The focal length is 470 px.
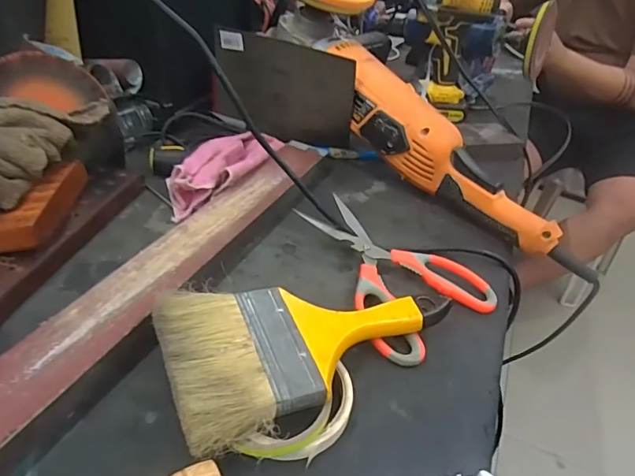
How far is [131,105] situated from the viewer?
1.895ft

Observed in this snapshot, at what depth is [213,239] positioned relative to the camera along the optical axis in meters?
0.415

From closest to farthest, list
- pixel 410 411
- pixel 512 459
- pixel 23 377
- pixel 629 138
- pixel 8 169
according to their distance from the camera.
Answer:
pixel 23 377
pixel 410 411
pixel 8 169
pixel 512 459
pixel 629 138

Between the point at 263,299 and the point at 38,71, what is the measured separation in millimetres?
317

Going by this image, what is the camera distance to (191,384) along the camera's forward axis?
276 millimetres

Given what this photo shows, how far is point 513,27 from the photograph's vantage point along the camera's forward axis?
1.135m

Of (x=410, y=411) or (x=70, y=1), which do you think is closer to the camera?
(x=410, y=411)

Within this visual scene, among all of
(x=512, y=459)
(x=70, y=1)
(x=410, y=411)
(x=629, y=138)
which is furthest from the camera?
(x=629, y=138)

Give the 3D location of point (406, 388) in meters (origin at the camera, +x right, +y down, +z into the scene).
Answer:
(0.065, 0.109, 0.341)

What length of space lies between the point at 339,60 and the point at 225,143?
16.2 cm

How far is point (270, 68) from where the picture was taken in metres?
0.578

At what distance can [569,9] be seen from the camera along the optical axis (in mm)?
1370

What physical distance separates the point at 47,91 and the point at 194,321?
0.977 feet

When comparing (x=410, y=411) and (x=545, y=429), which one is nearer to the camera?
(x=410, y=411)

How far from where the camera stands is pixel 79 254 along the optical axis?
0.417 metres

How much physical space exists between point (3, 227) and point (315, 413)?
272 mm

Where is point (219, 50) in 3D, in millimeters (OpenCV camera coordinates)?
(-121, -232, 582)

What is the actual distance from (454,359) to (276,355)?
5.92 inches

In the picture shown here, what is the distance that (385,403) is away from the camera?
32.7 cm

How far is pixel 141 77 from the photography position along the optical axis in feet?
1.874

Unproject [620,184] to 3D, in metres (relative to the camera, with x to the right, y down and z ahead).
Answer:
(0.773, -0.136, 1.199)

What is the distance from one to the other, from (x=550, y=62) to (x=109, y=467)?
1.308 meters

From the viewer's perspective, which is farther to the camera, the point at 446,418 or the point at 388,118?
the point at 388,118
